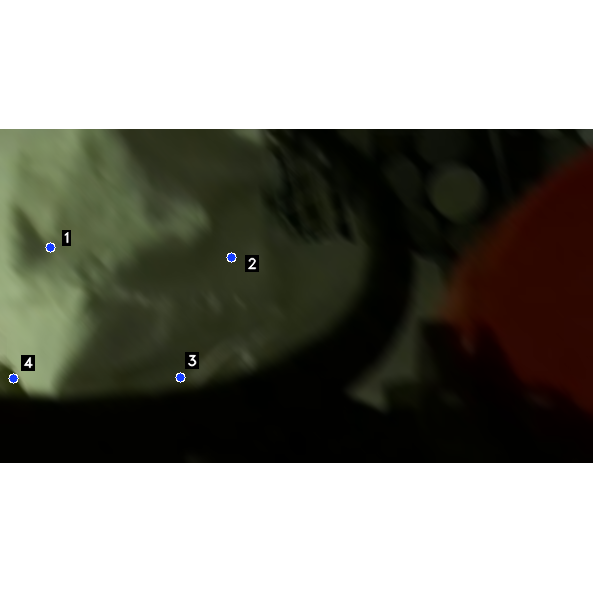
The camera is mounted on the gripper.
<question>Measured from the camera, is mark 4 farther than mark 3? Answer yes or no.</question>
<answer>Yes</answer>
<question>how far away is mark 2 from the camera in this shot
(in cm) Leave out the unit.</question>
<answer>42.7</answer>
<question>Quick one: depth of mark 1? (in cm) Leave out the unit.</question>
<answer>39.7</answer>
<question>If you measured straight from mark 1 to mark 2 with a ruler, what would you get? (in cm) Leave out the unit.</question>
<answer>10.3</answer>
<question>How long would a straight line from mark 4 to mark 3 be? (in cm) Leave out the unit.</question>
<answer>33.7</answer>
